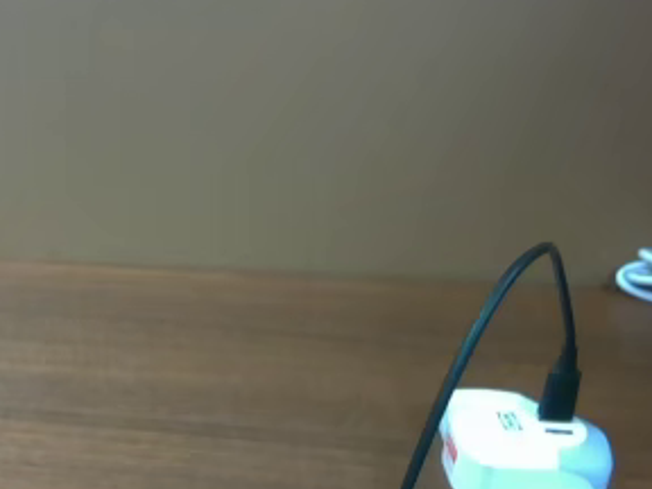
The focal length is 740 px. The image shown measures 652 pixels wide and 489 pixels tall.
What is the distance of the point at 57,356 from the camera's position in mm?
475

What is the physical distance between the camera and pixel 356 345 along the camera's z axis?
0.53 meters

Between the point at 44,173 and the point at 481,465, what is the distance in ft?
1.39

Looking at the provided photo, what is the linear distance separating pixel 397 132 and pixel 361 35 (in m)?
0.08

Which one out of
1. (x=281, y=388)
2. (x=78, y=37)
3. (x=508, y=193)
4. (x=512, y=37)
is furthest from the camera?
(x=508, y=193)

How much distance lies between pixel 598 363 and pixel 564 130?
0.19 meters

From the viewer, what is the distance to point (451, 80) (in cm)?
60.1

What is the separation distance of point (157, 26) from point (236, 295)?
0.717 ft

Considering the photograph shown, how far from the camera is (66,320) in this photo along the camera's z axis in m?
0.52

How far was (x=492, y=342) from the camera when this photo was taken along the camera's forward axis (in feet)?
1.83

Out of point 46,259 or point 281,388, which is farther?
point 46,259

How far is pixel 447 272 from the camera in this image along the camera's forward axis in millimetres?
666

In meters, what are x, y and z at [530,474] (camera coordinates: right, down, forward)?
(0.089, 0.103, 0.343)

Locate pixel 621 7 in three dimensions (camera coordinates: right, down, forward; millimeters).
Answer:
(209, -171, 595)

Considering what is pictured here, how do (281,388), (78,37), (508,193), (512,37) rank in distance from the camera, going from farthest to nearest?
(508,193) → (512,37) → (78,37) → (281,388)

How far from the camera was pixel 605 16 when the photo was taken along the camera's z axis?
596mm

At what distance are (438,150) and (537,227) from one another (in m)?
0.11

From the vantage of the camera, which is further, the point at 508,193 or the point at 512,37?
the point at 508,193

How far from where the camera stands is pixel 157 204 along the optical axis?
2.011 feet

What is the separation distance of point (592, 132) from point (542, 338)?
173 mm

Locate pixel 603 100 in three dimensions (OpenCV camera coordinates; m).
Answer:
(0.207, -0.109, 0.621)

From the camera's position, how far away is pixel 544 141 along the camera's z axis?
0.63 meters
